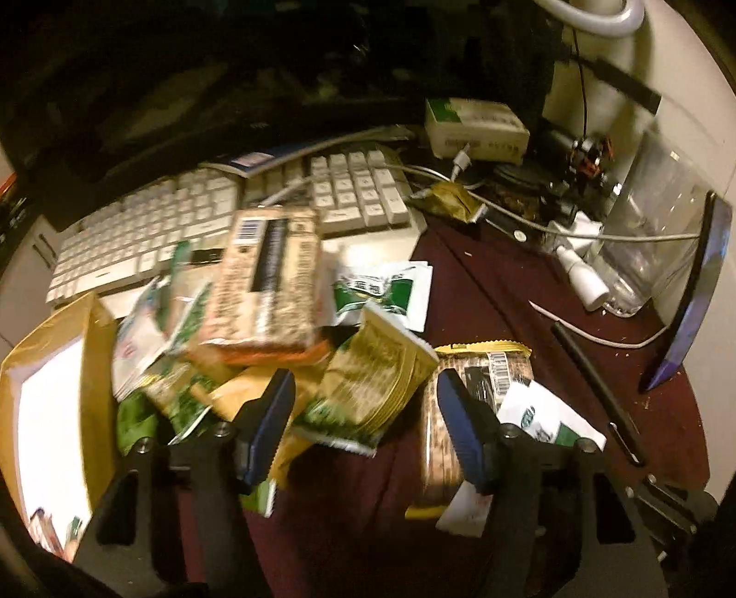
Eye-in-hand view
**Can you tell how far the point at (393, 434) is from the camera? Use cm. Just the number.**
13.4

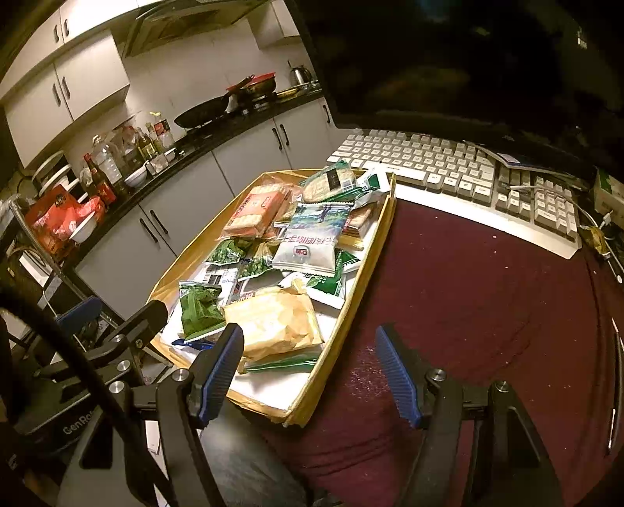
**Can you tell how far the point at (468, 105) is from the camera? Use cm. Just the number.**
24.7

